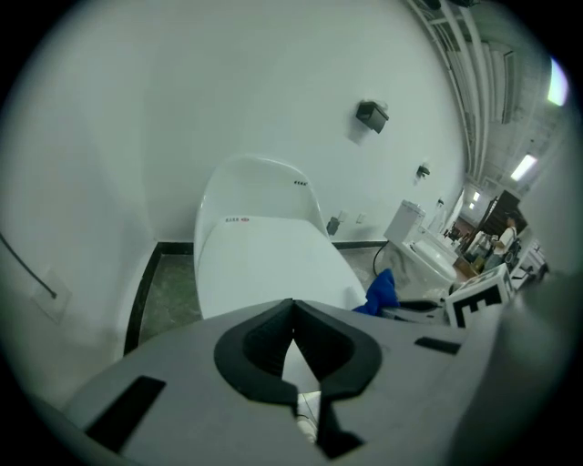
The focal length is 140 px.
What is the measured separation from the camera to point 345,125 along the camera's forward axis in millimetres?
650

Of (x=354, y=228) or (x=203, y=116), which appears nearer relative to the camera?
(x=203, y=116)

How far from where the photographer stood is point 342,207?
102.2 centimetres

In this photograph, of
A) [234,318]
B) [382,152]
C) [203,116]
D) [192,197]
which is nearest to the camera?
[234,318]

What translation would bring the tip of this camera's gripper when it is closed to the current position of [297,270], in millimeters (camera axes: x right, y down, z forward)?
(6, 31, 187)

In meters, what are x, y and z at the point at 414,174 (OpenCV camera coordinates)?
(1.349, -0.645, 1.149)

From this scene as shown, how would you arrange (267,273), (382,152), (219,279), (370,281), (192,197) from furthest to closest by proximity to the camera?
(370,281), (382,152), (192,197), (267,273), (219,279)

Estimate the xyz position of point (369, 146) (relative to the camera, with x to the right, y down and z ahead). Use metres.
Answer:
(0.538, -0.599, 0.782)

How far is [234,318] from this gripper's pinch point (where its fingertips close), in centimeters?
5.8

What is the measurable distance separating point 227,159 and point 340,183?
0.76 metres

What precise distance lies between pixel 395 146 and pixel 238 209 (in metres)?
1.29

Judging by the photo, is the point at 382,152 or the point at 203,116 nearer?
the point at 203,116

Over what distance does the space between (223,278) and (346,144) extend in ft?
3.03

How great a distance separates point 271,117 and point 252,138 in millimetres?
131

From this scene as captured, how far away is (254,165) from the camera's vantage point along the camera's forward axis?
38.8 cm

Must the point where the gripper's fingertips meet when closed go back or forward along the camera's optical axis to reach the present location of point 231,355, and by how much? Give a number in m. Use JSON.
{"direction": "back", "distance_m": 0.070}

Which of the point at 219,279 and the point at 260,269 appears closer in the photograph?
the point at 219,279

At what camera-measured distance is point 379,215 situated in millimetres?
1286

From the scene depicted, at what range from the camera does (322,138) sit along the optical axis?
66.3 cm

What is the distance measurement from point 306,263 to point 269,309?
0.797ft

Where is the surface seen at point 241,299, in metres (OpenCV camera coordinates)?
(-0.083, 0.114, 0.212)

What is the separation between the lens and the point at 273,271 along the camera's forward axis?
0.905ft

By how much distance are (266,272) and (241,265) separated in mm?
51

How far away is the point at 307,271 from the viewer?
0.30 metres

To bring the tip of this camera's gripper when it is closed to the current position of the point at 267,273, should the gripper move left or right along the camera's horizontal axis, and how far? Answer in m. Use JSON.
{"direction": "left", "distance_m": 0.056}

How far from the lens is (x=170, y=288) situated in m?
0.53

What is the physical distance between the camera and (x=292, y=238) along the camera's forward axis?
384mm
